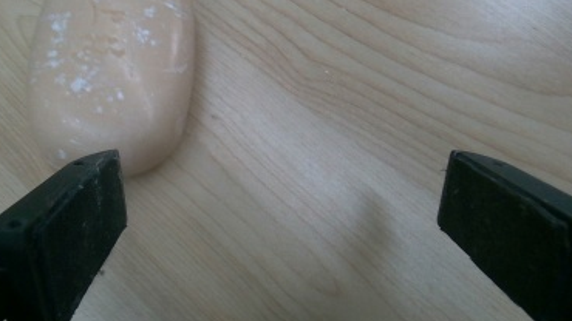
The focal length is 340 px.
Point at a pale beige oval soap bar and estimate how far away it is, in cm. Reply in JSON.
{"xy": [112, 57], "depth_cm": 10.8}
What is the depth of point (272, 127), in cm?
13.0
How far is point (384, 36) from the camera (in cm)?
14.3
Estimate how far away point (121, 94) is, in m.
0.10
